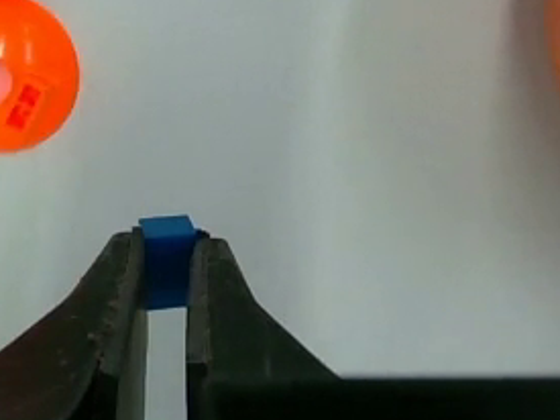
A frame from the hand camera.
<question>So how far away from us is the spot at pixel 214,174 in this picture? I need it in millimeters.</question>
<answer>241</answer>
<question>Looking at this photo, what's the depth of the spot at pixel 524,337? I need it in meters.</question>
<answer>0.274</answer>
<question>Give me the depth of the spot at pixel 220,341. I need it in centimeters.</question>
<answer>9.4</answer>
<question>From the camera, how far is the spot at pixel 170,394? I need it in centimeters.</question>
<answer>26.7</answer>
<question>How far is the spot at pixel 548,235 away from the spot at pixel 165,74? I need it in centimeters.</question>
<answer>13.1</answer>
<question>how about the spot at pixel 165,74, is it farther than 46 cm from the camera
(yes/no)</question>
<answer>no</answer>
